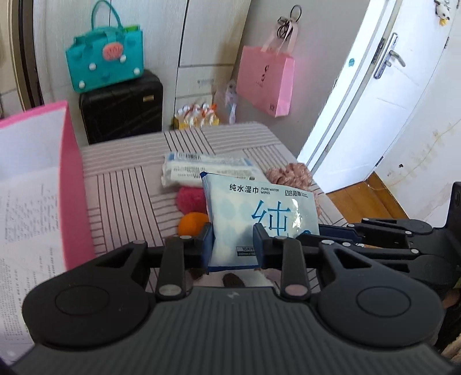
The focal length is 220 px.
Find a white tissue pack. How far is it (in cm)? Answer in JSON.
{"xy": [181, 168], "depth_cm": 25.4}
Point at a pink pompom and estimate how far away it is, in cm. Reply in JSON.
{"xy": [189, 198], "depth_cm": 24.4}
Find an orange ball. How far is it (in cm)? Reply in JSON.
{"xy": [191, 224], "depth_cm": 22.1}
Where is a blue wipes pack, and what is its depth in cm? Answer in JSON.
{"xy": [237, 203], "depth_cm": 15.6}
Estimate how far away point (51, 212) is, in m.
0.115
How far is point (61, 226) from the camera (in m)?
0.110
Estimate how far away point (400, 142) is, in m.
1.158
